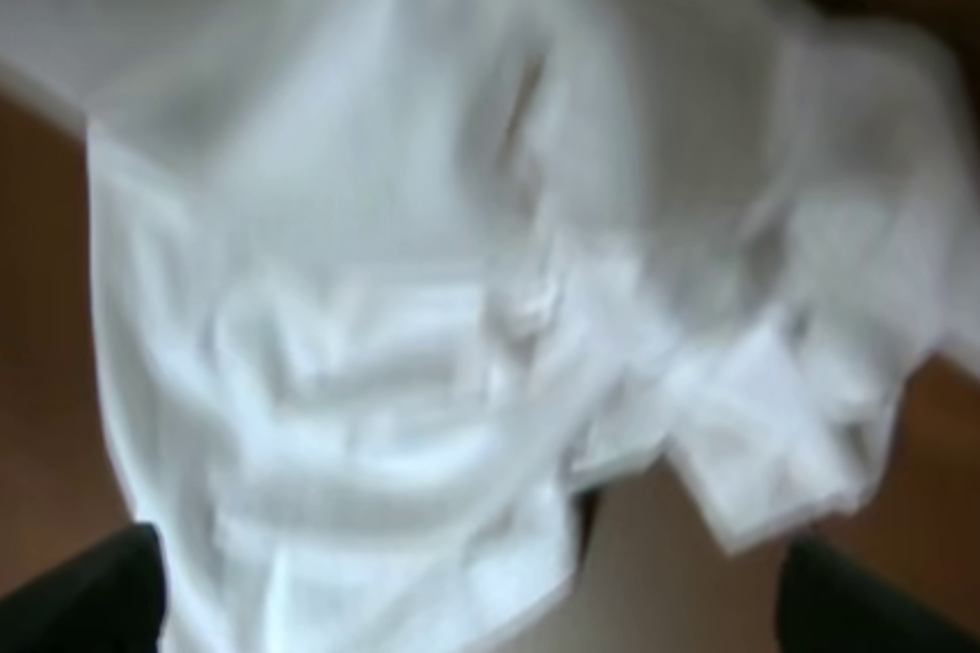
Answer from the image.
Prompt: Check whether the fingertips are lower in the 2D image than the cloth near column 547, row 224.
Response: Yes

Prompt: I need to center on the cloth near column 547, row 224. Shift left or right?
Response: Right

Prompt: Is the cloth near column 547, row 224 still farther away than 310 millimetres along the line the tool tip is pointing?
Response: No

